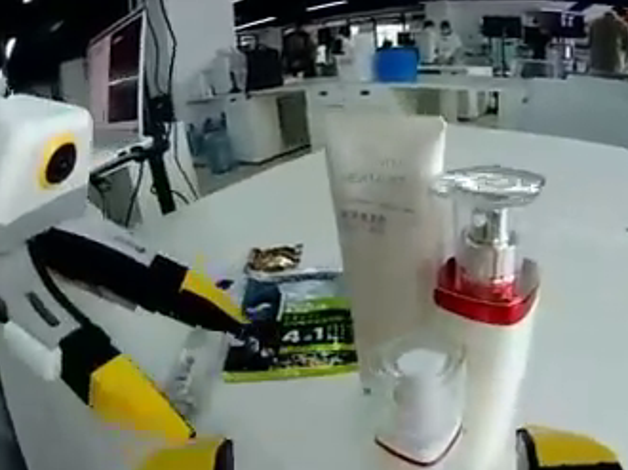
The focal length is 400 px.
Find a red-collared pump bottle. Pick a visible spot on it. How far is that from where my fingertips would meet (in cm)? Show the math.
Where the fingertips would meet: pixel (408, 423), depth ≈ 12.8 cm
Red-collared pump bottle: pixel (486, 290), depth ≈ 14.3 cm
Ahead = object depth − fingertip depth = 14.3 − 12.8 = 1.5 cm
Right of the fingertips ≈ 2.9 cm
Down from the fingertips ≈ -4.4 cm
Straight-line distance = √(ahead² + right² + down²) = √(1.5² + 2.9² + (-4.4)²) = 5.5 cm
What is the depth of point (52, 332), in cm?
12.7
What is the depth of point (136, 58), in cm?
53.0
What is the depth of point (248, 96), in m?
3.343
